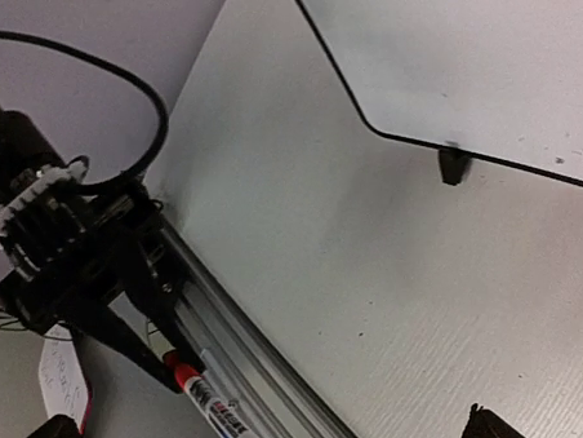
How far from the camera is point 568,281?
0.917ft

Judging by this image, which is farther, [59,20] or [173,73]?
[173,73]

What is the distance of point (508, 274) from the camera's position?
31.3cm

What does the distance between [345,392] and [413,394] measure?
2.85 inches

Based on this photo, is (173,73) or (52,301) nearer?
(52,301)

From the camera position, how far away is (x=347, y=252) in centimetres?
42.7

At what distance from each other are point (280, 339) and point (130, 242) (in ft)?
0.940

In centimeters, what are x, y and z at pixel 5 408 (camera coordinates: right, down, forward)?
(-95.7, 64.3, 119.0)

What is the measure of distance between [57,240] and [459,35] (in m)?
0.238

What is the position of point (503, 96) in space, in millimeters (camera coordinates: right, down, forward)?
(136, -78, 255)

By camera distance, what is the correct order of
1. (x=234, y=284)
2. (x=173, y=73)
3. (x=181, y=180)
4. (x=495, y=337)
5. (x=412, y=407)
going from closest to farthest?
1. (x=495, y=337)
2. (x=412, y=407)
3. (x=234, y=284)
4. (x=181, y=180)
5. (x=173, y=73)

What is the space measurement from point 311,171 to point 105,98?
41.0cm

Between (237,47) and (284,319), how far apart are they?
40.6cm

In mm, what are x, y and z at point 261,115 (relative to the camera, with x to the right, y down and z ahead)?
(-38, -132, 559)

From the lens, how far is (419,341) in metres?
0.356

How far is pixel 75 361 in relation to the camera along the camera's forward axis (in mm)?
778

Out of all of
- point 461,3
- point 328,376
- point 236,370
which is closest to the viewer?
point 461,3

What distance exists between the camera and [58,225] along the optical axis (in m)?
0.137

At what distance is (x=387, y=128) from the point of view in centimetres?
38.0

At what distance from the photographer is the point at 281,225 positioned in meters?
0.497

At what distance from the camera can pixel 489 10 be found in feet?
0.685

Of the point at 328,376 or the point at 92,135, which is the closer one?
the point at 328,376

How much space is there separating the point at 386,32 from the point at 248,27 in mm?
402
